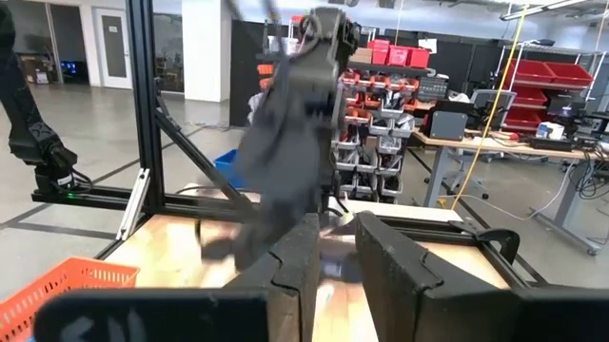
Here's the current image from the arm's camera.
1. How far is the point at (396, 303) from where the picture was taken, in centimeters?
6.9 centimeters from the camera.
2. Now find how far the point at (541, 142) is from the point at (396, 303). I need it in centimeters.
Roughly 275.4 centimeters.
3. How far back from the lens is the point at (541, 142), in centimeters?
Depth: 221.8 centimeters.
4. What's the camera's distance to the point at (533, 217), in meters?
Estimated at 2.905 meters.
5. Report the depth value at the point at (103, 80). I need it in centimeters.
That's 494.3 centimeters.
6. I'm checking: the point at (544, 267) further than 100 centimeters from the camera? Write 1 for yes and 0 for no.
1
